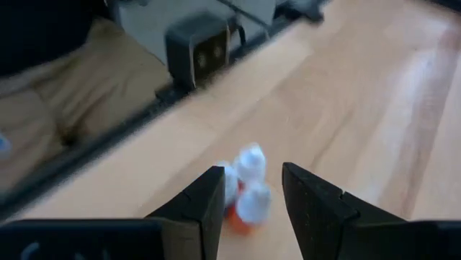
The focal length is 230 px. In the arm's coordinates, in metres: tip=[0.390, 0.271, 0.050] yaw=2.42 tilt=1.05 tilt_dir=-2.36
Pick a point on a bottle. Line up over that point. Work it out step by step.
Bottle: pixel (250, 159)
Going straight down, the gripper lands at: (249, 184)
Error right in the picture ≈ 0.000 m
Error up in the picture ≈ 0.011 m
Picture right, in the arm's axes = (cos(yaw), sin(yaw)) = (cos(2.42), sin(2.42)) = (-0.751, 0.661)
Picture up, in the arm's axes = (-sin(yaw), cos(yaw)) = (-0.661, -0.751)
Move = error right * picture right + error up * picture up = 0.000 * (-0.751, 0.661) + 0.011 * (-0.661, -0.751) = (-0.007, -0.008) m
Target = tip + move = (0.390, 0.271) + (-0.007, -0.008) = (0.383, 0.263) m
Distance to move = sqrt((-0.007)^2 + (-0.008)^2) = 0.011 m
Lined up before moving (within 0.02 m)? 0.011 < 0.02, so yes
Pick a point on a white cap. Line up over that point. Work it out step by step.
White cap: pixel (253, 201)
Going straight down, the gripper lands at: (249, 184)
Error right in the picture ≈ 0.002 m
Error up in the picture ≈ -0.009 m
Picture right, in the arm's axes = (cos(yaw), sin(yaw)) = (cos(2.42), sin(2.42)) = (-0.751, 0.661)
Picture up, in the arm's axes = (-sin(yaw), cos(yaw)) = (-0.661, -0.751)
Move = error right * picture right + error up * picture up = 0.002 * (-0.751, 0.661) + (-0.009) * (-0.661, -0.751) = (0.004, 0.008) m
Target = tip + move = (0.390, 0.271) + (0.004, 0.008) = (0.394, 0.279) m
Distance to move = sqrt(0.004^2 + 0.008^2) = 0.009 m
Lined up before moving (within 0.02 m)? 0.009 < 0.02, so yes
